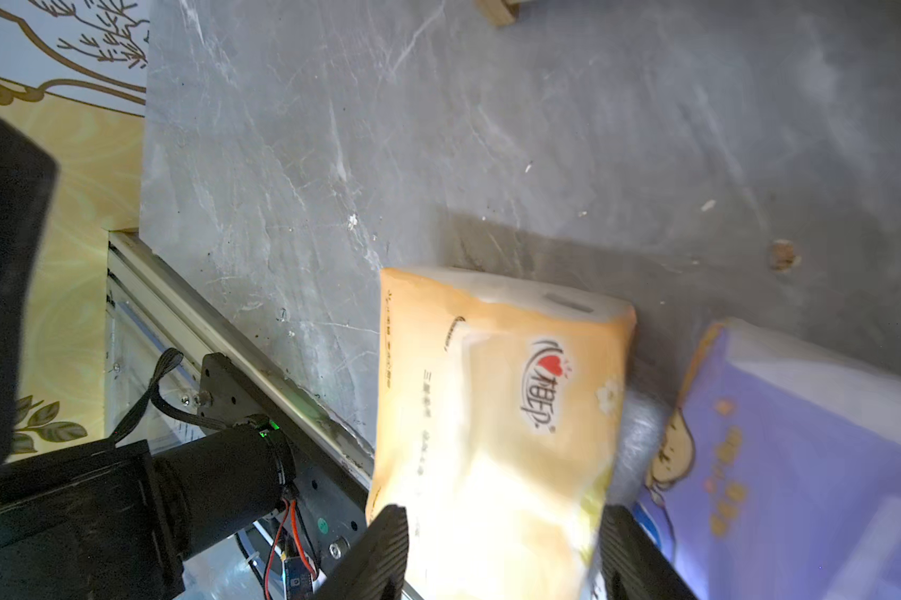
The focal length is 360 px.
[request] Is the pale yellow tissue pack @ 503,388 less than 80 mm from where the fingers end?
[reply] yes
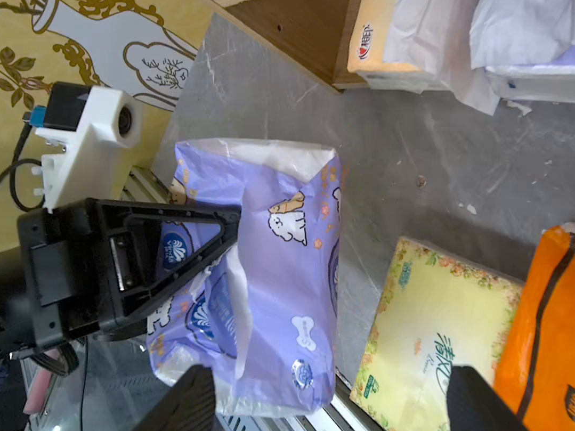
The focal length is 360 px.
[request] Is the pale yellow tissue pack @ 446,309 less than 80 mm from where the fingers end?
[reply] no
